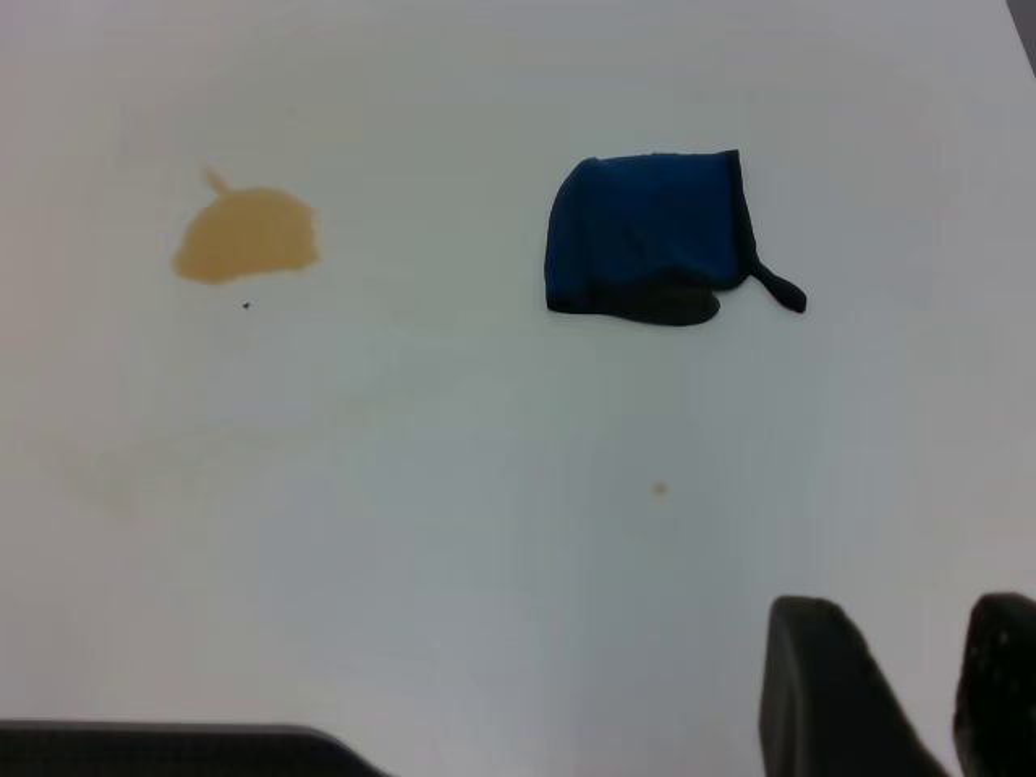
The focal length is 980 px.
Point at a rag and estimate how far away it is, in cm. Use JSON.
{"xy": [649, 233], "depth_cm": 59.5}
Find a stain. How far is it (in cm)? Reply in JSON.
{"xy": [246, 233], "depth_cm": 61.5}
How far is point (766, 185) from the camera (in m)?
0.63
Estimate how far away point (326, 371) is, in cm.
56.0
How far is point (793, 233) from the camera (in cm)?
60.4
